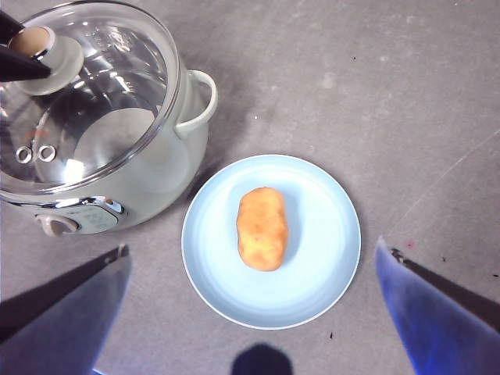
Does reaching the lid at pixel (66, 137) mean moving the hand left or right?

left

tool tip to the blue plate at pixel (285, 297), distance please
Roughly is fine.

27 cm

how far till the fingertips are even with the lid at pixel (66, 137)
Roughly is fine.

34 cm

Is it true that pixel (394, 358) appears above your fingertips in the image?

no

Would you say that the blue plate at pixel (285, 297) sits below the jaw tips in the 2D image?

yes

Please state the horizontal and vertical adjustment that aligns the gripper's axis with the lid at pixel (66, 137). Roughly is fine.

left 25 cm, then down 4 cm

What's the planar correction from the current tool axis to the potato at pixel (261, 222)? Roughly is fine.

right 1 cm, then down 10 cm

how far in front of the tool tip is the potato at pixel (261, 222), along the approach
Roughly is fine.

21 cm

